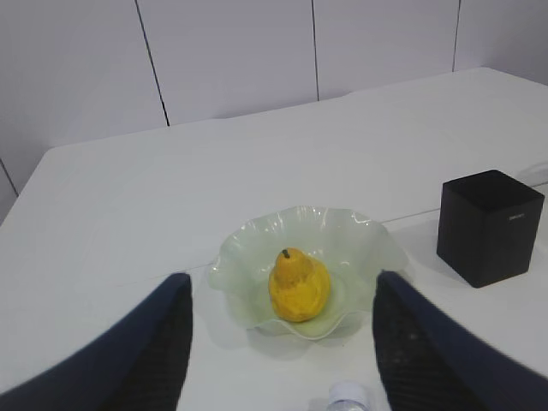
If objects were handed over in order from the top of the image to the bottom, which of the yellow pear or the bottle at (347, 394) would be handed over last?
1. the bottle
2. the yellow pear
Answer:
1
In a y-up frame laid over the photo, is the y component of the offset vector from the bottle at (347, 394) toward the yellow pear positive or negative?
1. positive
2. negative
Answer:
1
